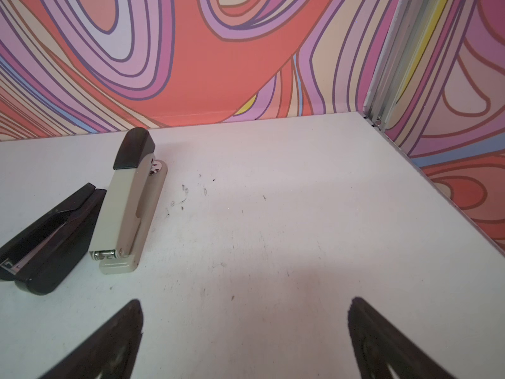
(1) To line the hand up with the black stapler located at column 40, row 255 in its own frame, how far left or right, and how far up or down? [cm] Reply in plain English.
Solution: To center the black stapler located at column 40, row 255 on the tool axis, the gripper moves 18.0 centimetres left and 4.2 centimetres down.
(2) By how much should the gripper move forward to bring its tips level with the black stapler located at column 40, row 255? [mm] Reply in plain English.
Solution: The forward offset of the black stapler located at column 40, row 255 from the gripper's fingertips along the gripper's pointing direction is 76 millimetres.
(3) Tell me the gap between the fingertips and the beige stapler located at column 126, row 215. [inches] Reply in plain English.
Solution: The beige stapler located at column 126, row 215 sits 6.3 inches from the gripper's fingertips.
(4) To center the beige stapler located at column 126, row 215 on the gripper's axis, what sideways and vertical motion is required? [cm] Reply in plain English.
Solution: The sideways and vertical offset from the gripper's axis to the beige stapler located at column 126, row 215 is 11.7 centimetres left and 2.3 centimetres down.
